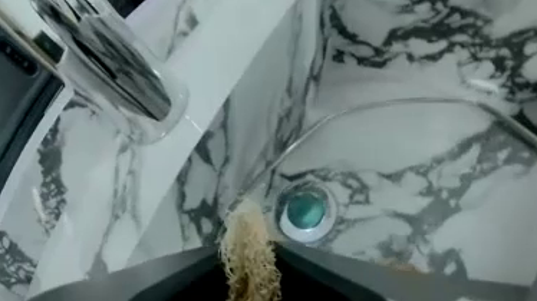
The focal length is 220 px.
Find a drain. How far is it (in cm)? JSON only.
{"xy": [306, 208], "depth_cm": 20.0}
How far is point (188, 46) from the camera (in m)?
0.164
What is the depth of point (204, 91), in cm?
13.0
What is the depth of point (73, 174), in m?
0.124
